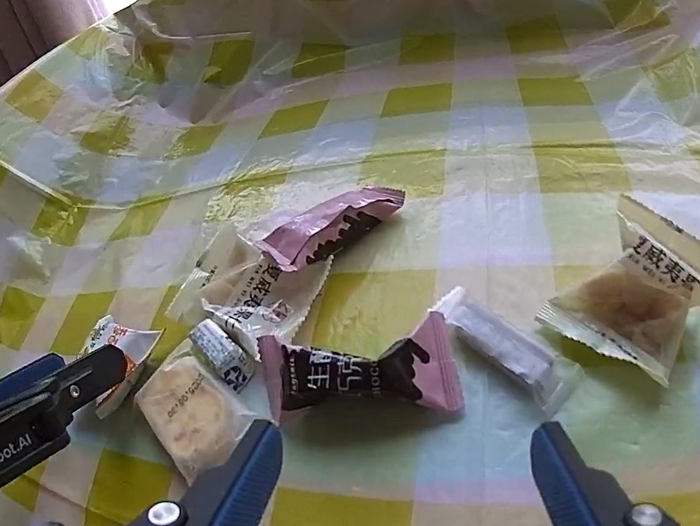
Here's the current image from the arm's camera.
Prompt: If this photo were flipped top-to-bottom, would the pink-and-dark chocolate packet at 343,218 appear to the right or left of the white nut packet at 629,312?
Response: left

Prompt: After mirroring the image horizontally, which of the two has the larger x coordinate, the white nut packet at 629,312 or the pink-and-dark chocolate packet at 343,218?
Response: the pink-and-dark chocolate packet

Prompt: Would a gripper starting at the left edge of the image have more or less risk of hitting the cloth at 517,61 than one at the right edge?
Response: less

